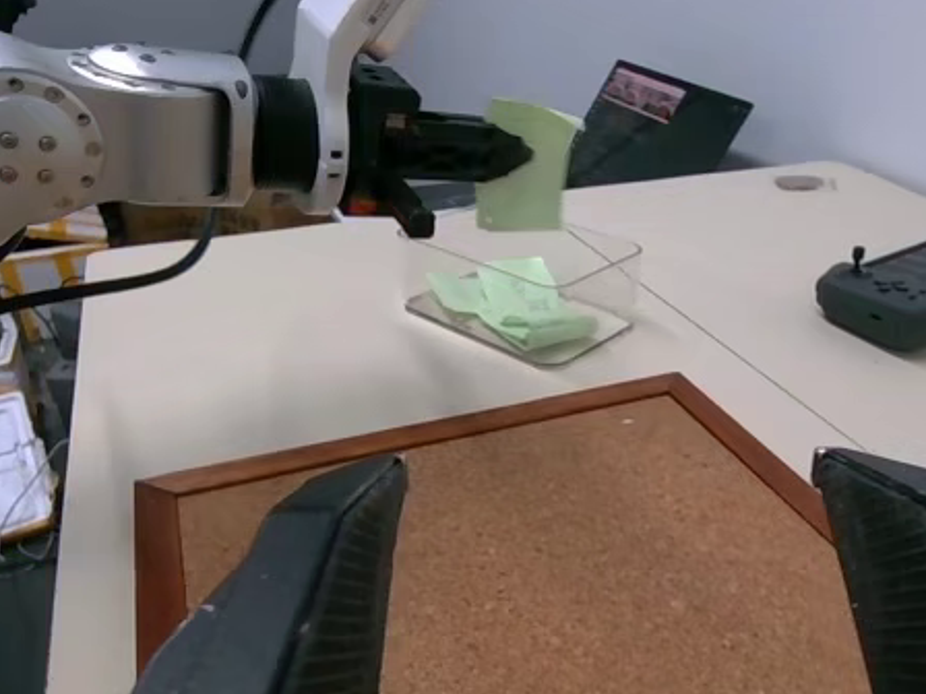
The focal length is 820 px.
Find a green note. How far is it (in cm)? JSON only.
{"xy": [526, 199], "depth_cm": 39.6}
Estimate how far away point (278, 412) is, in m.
0.463
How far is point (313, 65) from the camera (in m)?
0.326
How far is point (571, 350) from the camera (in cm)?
53.4
